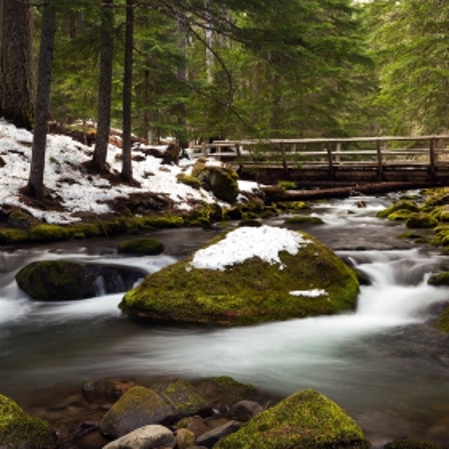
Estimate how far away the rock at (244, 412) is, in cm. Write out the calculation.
Opposite edges: (229, 410), (263, 410)
Physical size ≈ 26.7 cm
Size in the image = 263 - 229 = 34 px
Focal length ≈ 500 px
Depth = focal length × physical size / size in the image = 500 × 26.7 / 34 = 392.6 cm
